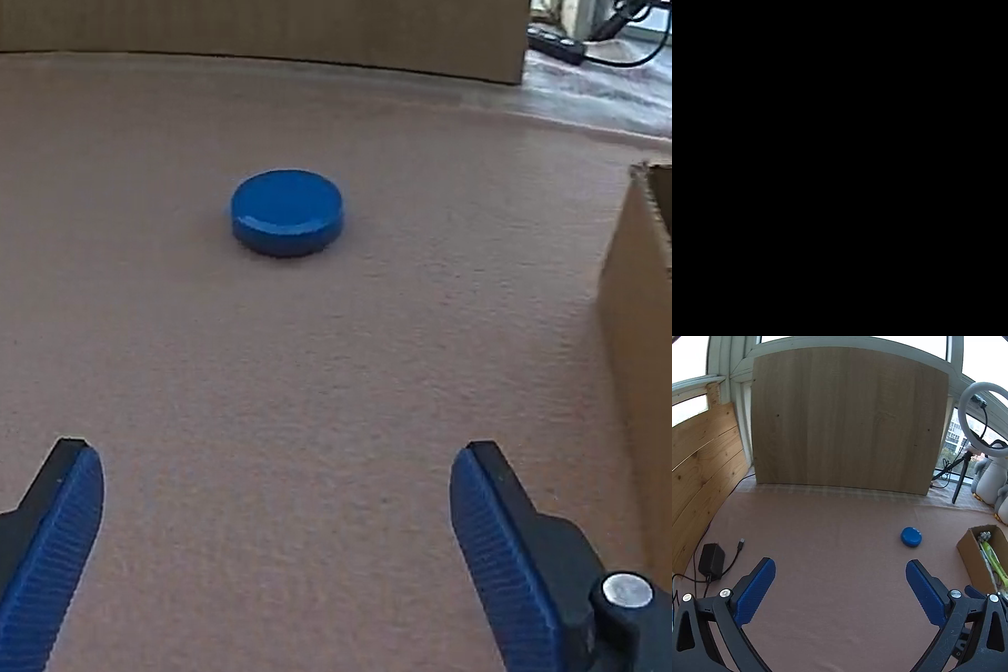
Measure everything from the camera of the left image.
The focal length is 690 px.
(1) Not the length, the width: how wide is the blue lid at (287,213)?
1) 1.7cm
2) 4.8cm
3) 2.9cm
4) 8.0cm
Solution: 2) 4.8cm
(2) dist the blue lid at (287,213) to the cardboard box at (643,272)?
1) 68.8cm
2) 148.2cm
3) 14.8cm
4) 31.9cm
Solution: 3) 14.8cm
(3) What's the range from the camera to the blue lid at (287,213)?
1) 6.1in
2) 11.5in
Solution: 2) 11.5in
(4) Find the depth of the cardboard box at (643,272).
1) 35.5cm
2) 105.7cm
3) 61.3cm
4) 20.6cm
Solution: 4) 20.6cm
